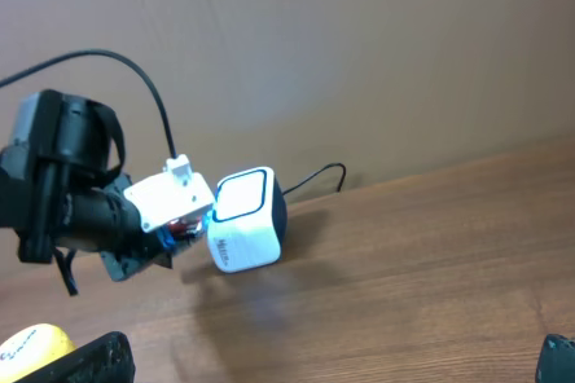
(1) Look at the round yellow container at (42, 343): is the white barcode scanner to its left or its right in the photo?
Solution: right
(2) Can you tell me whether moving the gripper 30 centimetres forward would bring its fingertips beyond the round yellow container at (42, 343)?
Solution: yep
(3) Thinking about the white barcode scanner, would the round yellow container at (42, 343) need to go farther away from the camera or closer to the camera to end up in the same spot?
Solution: farther
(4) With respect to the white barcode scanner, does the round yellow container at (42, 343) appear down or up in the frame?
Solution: down
